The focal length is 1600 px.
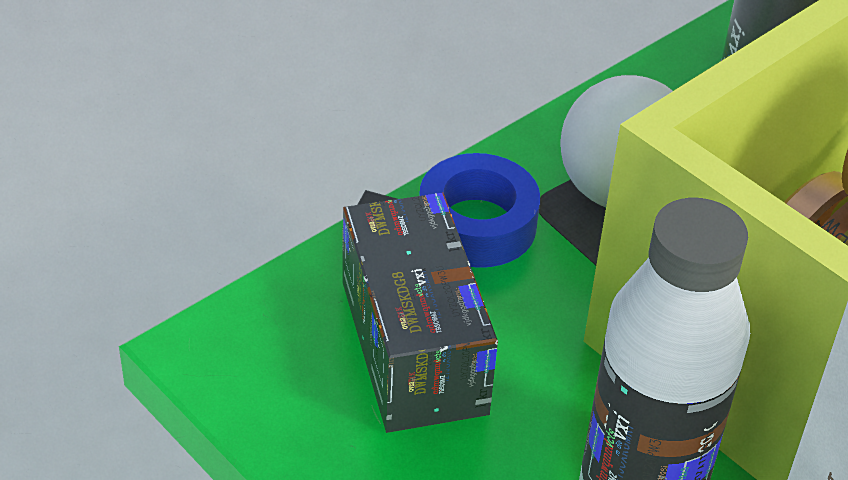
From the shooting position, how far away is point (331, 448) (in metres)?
0.62

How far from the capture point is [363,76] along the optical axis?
1722 millimetres

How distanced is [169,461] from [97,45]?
57.3cm

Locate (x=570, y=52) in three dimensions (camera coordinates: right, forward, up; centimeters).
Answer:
(16.2, 176.6, 20.7)

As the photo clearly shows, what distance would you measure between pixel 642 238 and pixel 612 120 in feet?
0.31

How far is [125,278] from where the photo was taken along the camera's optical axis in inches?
59.07

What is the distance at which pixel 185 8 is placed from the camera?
1.79 meters

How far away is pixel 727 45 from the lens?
76.5 centimetres

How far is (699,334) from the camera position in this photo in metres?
0.52

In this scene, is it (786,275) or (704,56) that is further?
(704,56)

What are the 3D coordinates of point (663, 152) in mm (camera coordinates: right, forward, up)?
(86, 572, 31)

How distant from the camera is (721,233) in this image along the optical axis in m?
0.51

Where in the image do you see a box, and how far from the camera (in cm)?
(417, 312), 61.3 cm

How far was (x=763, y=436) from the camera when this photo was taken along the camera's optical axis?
0.60 meters

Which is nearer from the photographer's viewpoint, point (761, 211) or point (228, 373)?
point (761, 211)

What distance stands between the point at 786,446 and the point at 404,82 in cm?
115.8

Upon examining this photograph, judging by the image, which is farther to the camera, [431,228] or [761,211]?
[431,228]

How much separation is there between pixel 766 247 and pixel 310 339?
20.2 centimetres
